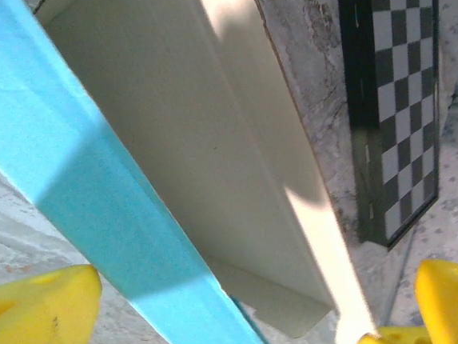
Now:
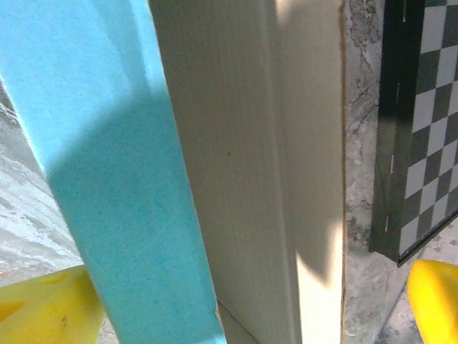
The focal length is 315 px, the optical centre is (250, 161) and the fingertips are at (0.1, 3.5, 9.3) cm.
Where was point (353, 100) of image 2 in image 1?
[324, 98]
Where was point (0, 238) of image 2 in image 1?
[20, 232]
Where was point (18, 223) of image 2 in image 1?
[36, 218]
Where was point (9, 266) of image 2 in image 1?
[30, 259]
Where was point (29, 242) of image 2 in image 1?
[47, 236]
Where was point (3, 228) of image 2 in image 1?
[23, 222]
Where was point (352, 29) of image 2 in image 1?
[314, 35]
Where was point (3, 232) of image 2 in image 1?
[23, 226]
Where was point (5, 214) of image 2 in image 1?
[25, 209]
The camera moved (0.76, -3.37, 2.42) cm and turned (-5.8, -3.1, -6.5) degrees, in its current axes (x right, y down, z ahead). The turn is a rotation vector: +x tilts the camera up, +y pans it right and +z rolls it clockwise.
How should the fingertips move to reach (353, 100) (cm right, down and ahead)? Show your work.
Same point in image 1: (324, 98)
Lens distortion: small
With the camera's turn undone = (324, 98) rotated by (5.8, 3.1, 6.5) degrees = (353, 73)
Parallax in y = 73 - 100 = -27 px
Pixels from centre = 73 - 161 = -88 px
Depth = (focal length * move down - pixels from centre * move ahead) / parallax = (315 * (-3.37) - (-88) * 2.42) / (-27) = (-1061.55 - (-212.96)) / (-27) = -848.59 / (-27) = 31.4 cm
Right of the camera = (x - centre x) * depth / focal length = (353 - 250) * 31.4 / 315 = 10.3 cm
Down from the camera = (y - centre y) * depth / focal length = (100 - 161) * 31.4 / 315 = -6.1 cm
From the fingertips = (right, down, depth) - fingertips = (10.3, -6.1, 31.4) - (0.1, 3.5, 9.3) = (10.2, -9.6, 22.1) cm
Between the fingers? no
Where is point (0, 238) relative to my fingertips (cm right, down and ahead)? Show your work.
Same point in image 1: (20, 232)
Lens distortion: small
With the camera's turn undone = (20, 232) rotated by (5.8, 3.1, 6.5) degrees = (43, 173)
Parallax in y = 173 - 238 = -65 px
Pixels from centre = 173 - 161 = 12 px
Depth = (focal length * move down - pixels from centre * move ahead) / parallax = (315 * (-3.37) - 12 * 2.42) / (-65) = (-1061.55 - 29.04) / (-65) = -1090.59 / (-65) = 16.8 cm
Right of the camera ~ -13.6 cm
Down from the camera ~ 4.2 cm
From the fingertips = (right, down, depth) - fingertips = (-13.6, 4.2, 16.8) - (0.1, 3.5, 9.3) = (-13.7, 0.7, 7.5) cm
Between the fingers? no
